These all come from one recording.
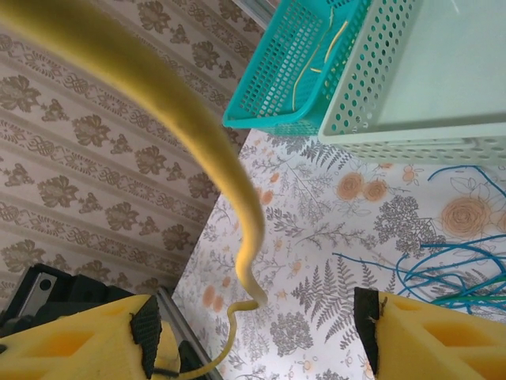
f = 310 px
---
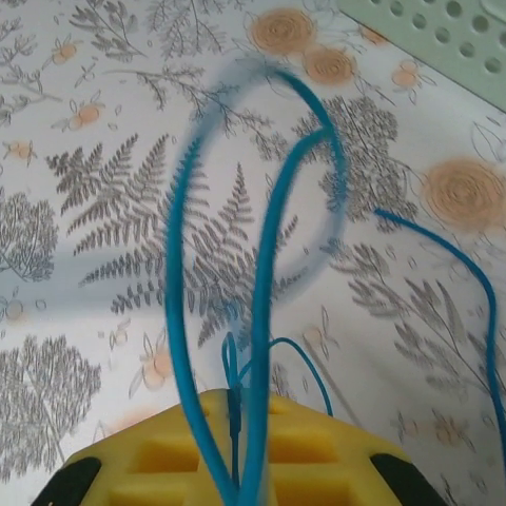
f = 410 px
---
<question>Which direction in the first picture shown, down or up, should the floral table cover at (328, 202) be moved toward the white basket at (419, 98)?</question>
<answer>up</answer>
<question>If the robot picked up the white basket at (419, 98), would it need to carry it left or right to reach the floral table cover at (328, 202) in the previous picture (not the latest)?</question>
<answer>left</answer>
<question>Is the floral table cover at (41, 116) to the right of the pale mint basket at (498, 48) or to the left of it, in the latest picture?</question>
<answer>left</answer>
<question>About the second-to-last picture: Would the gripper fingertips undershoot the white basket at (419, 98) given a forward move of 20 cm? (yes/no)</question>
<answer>yes</answer>
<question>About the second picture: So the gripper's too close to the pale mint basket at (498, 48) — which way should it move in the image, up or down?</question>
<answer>down</answer>
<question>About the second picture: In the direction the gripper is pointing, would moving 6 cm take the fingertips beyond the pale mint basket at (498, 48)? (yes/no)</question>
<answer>no</answer>
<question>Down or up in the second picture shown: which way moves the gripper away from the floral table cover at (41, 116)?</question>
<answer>down</answer>
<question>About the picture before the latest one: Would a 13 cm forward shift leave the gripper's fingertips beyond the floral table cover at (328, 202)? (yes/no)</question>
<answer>no</answer>
